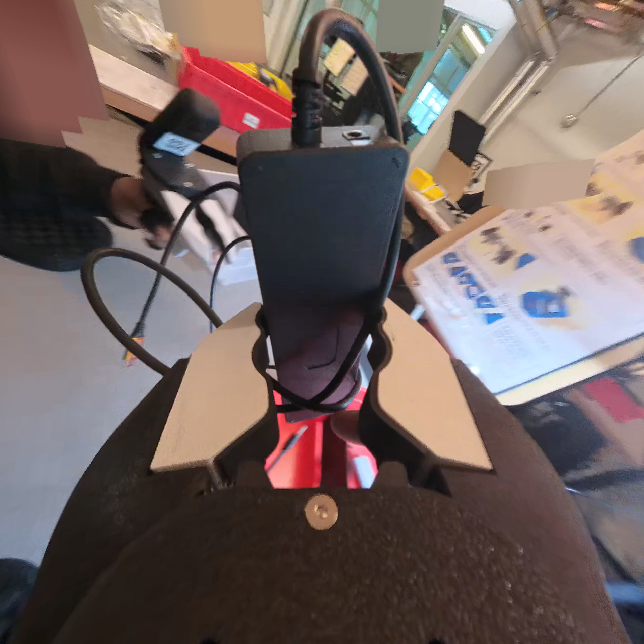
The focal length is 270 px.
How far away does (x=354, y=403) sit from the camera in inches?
15.35

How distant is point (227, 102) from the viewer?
0.777m

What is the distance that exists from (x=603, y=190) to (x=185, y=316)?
70.6 cm

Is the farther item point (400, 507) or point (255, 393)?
point (255, 393)

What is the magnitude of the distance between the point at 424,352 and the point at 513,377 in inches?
17.10

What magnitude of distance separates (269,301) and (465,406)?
7.1cm

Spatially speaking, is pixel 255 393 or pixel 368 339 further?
pixel 368 339

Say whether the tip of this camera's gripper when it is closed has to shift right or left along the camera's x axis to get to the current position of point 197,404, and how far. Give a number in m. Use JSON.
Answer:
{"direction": "left", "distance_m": 0.034}

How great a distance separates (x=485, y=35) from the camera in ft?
13.832

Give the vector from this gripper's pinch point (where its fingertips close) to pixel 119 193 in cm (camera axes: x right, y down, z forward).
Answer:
(-25.0, -15.0, 18.9)

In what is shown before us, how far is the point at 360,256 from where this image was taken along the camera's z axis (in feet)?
0.302

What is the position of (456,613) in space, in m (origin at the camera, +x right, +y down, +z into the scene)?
(0.019, 0.042, 0.039)

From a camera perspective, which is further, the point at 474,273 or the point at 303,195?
the point at 474,273

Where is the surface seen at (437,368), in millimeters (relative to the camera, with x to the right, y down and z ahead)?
(37, 15, 87)

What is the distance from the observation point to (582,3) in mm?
3153

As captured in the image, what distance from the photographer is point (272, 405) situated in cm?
7.5

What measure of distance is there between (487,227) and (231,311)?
20.01 inches

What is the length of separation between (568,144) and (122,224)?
5290 mm

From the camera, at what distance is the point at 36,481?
243 mm

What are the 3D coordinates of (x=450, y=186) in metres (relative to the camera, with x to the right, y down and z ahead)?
(0.948, -0.998, 1.997)

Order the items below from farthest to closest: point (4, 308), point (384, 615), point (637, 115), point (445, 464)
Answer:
point (637, 115), point (4, 308), point (445, 464), point (384, 615)

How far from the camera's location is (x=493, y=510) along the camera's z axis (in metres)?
0.053

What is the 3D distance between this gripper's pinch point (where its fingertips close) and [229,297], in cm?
38.9

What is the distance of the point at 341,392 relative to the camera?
0.484 ft

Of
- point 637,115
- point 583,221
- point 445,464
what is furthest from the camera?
point 637,115

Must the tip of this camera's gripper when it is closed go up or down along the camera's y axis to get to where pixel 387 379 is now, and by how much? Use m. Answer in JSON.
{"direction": "down", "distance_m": 0.026}

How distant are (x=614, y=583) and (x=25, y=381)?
2.846ft
